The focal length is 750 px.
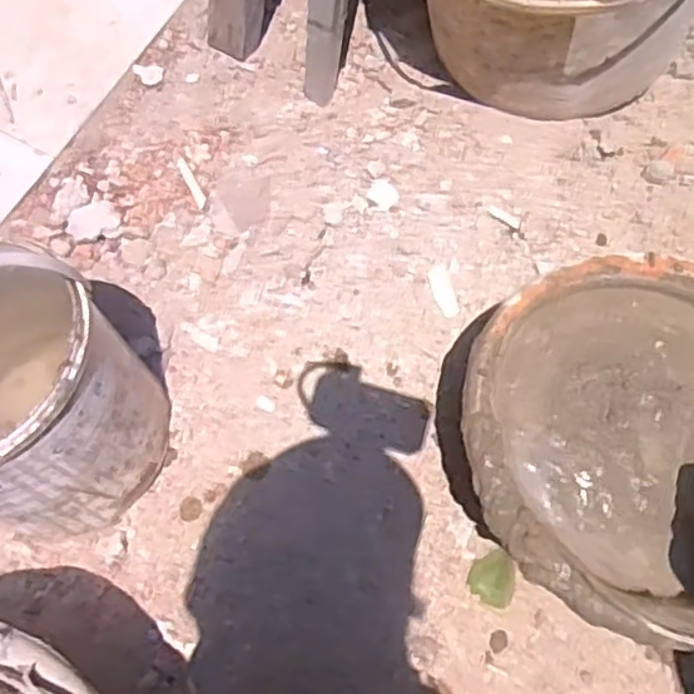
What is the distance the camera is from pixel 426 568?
0.621 meters

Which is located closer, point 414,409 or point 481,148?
point 414,409

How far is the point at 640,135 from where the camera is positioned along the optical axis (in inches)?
29.85

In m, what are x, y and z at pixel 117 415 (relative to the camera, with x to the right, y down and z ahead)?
(-0.171, 0.050, 0.554)

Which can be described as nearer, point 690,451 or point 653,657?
point 690,451

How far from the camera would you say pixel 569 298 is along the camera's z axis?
21.30 inches

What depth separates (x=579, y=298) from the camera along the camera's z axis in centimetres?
54.2

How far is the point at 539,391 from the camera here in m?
0.517

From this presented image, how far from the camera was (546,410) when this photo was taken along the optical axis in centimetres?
51.3

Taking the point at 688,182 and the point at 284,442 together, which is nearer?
the point at 284,442

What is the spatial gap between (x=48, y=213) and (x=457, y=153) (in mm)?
428

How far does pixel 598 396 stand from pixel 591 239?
0.825 feet

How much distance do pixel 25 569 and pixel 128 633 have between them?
102mm

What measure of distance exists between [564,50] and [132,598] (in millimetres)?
589

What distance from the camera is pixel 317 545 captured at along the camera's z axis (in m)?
0.615

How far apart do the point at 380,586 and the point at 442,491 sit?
92mm

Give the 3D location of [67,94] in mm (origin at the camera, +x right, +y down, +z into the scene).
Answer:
(-308, -278, 784)

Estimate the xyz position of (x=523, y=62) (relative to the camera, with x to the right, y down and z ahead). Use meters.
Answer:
(0.164, -0.266, 0.681)

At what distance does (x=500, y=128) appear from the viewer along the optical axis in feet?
2.517

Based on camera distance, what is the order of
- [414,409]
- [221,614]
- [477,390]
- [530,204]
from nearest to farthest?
[477,390] < [221,614] < [414,409] < [530,204]

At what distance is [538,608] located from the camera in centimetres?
61.2

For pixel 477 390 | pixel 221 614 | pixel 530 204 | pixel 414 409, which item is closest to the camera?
pixel 477 390

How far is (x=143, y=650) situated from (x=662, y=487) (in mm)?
402
